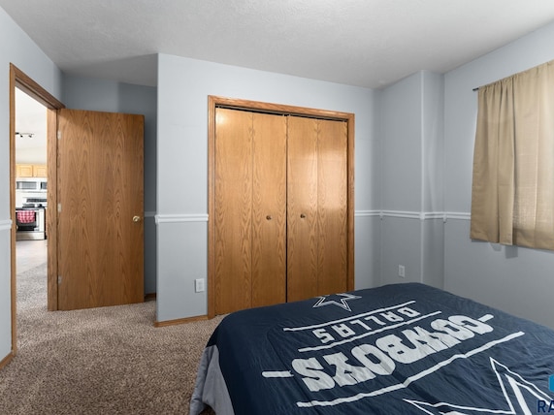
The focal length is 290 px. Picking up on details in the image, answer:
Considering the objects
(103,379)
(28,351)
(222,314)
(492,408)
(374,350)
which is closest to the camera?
(492,408)

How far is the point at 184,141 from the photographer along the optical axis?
2.73 metres

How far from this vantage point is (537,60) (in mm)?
2360

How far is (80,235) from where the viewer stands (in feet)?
9.85

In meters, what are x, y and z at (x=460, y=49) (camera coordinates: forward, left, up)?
(2.65, -1.66, 1.43)

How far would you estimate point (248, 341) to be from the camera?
1.18 meters

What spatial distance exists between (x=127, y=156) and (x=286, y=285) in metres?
2.28

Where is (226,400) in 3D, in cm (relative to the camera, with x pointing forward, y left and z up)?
(108, 19, -73)

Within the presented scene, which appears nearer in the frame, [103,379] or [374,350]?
[374,350]

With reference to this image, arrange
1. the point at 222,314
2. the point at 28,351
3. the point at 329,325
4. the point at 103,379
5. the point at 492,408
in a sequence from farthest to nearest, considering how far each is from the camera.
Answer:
the point at 222,314 → the point at 28,351 → the point at 103,379 → the point at 329,325 → the point at 492,408

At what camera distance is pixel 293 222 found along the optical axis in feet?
10.5

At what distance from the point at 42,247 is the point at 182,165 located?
5.92 metres

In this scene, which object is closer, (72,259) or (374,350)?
(374,350)

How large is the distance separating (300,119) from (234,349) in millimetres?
2621

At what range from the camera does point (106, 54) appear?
105 inches

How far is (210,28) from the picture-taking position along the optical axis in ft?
7.42

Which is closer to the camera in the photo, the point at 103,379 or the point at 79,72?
the point at 103,379

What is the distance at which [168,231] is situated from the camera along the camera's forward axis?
2.69 m

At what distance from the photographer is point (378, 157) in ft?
11.8

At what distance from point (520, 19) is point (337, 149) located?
1803 mm

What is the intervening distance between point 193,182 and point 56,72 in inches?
73.1

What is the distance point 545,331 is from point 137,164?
3.51 m

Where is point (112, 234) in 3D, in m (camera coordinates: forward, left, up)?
(3.11, 1.82, -0.29)
